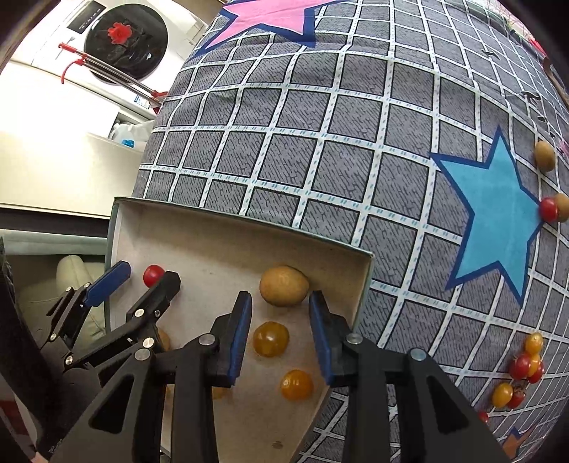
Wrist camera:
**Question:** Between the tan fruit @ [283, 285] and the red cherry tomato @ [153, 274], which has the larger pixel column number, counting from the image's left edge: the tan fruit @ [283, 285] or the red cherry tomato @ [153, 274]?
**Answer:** The tan fruit

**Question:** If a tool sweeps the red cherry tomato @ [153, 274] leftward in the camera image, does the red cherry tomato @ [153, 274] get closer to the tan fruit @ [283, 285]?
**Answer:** No

